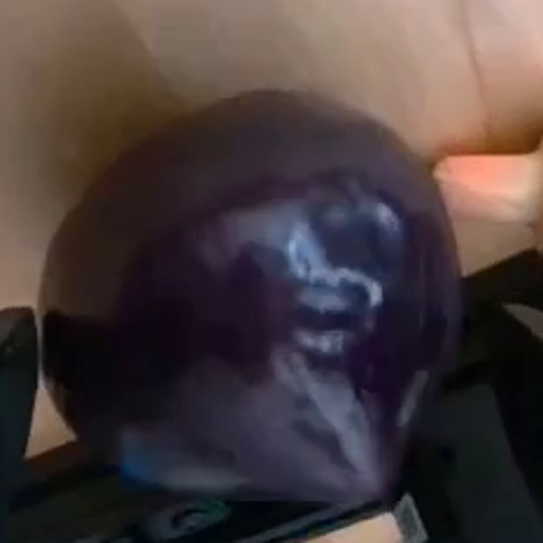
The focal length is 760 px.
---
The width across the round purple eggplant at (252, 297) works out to 6.4 cm.
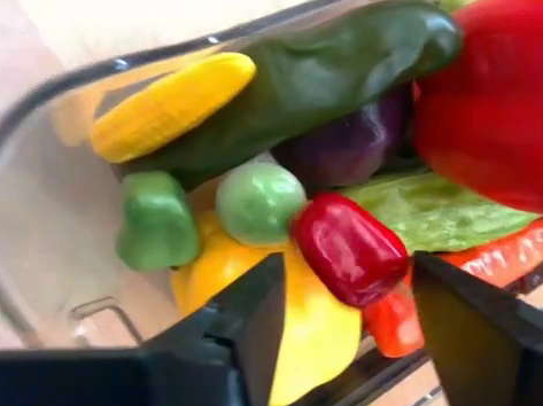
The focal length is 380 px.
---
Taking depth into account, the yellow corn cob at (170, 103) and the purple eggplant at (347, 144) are 6.2 cm apart.
